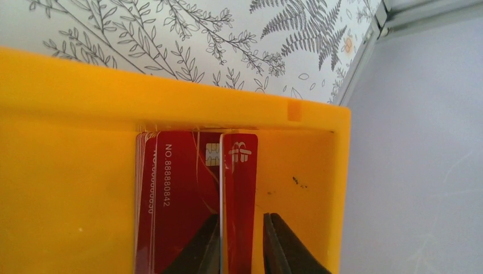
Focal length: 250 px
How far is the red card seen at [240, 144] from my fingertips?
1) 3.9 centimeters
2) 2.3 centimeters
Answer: 1
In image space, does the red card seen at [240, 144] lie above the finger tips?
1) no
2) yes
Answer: 2
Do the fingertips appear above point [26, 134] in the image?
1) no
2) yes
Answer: 1
